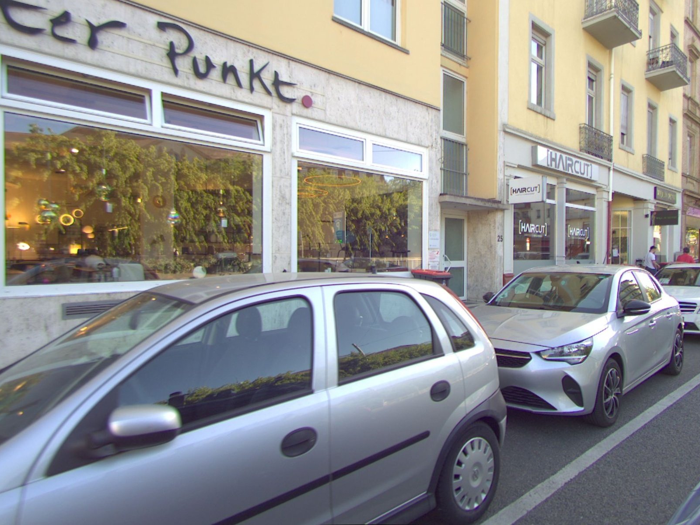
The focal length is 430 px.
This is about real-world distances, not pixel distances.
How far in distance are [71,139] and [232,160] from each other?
3526 millimetres

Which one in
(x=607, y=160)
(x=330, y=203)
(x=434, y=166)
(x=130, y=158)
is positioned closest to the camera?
(x=434, y=166)

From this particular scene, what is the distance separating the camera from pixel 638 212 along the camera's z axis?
17.8m

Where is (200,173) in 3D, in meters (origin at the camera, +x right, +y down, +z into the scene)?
(-5.12, -2.95, 15.21)

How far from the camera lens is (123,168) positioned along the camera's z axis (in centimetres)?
1374

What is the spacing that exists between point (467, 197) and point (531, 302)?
5044 millimetres

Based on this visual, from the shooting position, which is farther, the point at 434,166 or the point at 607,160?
the point at 607,160

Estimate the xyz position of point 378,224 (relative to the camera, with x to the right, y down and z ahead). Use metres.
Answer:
(0.68, -0.87, 10.28)

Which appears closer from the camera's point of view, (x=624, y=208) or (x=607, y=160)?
(x=607, y=160)

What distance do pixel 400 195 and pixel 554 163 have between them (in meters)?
5.22

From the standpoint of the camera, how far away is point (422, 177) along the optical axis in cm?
884

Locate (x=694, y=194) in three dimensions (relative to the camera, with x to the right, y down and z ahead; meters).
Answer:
(17.53, -3.34, 21.21)

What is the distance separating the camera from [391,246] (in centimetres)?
995

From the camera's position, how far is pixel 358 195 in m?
10.9

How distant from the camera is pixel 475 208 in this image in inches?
435

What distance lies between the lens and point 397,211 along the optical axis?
983 cm

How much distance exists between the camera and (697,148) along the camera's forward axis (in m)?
21.7

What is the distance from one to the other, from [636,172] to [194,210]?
17.0 metres

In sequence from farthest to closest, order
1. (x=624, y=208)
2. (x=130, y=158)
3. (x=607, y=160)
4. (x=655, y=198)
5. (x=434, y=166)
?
(x=624, y=208)
(x=655, y=198)
(x=607, y=160)
(x=130, y=158)
(x=434, y=166)

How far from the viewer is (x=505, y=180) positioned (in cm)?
1075

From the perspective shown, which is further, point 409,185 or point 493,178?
point 493,178

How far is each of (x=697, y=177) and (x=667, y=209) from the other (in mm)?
6658

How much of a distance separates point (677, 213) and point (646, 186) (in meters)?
4.35
